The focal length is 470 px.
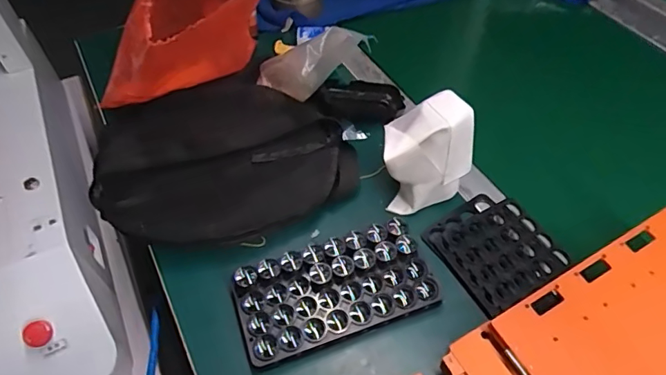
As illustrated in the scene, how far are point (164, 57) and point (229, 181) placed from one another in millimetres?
165

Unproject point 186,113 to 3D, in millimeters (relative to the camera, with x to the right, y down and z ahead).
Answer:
(-189, -95, 609)

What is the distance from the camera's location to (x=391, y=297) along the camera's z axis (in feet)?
1.54

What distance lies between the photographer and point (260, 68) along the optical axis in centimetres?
65.3

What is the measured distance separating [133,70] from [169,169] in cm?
12.8

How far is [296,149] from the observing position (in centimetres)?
56.3

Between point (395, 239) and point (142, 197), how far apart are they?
0.967ft

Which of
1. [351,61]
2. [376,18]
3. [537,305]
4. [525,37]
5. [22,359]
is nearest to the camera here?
[537,305]

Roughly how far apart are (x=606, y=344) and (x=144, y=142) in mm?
525

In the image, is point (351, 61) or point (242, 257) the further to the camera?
point (351, 61)

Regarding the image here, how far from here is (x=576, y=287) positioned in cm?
42.8

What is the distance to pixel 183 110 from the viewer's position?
61.3 centimetres

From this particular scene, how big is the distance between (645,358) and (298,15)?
631 mm

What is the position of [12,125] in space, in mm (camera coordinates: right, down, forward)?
(-542, -104, 800)

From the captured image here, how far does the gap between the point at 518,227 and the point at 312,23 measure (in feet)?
1.47

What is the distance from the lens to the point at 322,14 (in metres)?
0.74

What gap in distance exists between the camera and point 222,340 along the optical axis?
0.47m

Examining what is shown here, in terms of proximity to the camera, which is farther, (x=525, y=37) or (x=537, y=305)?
(x=525, y=37)

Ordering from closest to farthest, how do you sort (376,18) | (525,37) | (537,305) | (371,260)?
(537,305)
(371,260)
(376,18)
(525,37)

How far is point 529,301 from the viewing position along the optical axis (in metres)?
0.42

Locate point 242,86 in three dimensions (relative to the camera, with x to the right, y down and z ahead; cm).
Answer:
(-11.6, -13.0, 61.0)

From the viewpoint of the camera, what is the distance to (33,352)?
1.793 feet

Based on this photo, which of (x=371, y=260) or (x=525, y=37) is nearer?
(x=371, y=260)
